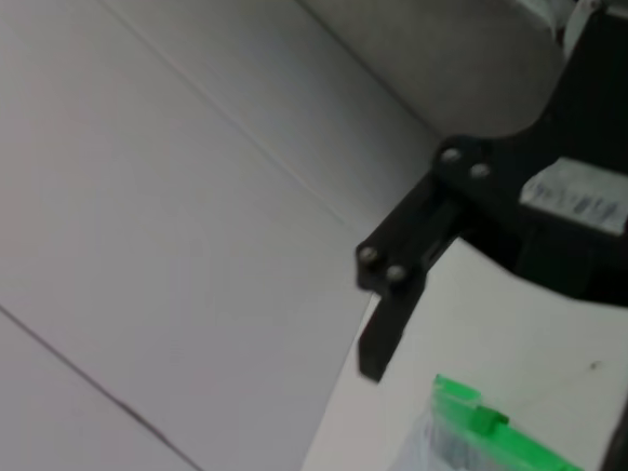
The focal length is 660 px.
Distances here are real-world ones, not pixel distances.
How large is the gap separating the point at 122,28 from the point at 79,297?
0.36m

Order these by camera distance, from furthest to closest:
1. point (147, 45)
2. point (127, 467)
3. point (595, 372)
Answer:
1. point (147, 45)
2. point (127, 467)
3. point (595, 372)

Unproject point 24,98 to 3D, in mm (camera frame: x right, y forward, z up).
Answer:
(-273, 623, 129)

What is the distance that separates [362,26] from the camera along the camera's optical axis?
3.425 feet

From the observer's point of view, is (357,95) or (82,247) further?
(357,95)

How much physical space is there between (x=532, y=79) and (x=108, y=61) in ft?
2.05

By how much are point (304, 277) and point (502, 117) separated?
51.2cm

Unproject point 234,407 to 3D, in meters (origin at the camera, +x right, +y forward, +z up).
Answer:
(-0.071, 0.584, -0.153)

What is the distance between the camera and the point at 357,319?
74.9 centimetres

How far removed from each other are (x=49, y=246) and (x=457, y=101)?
72.2 cm

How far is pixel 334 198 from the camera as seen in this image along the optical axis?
0.85 meters

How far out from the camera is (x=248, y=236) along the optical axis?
0.71 metres

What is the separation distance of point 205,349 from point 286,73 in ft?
1.55

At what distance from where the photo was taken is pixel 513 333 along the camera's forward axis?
450 millimetres

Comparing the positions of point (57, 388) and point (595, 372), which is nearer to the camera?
point (595, 372)

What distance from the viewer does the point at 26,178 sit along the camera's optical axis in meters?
0.58

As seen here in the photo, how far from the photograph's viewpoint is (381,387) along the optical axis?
1.856 feet

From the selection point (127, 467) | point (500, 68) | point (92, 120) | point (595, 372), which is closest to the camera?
point (595, 372)

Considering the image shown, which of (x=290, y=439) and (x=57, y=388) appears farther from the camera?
(x=290, y=439)

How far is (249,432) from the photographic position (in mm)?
579

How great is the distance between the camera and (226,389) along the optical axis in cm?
59.0

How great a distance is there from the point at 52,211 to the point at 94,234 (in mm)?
41

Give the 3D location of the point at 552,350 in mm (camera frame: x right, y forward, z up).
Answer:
(142, 398, -69)
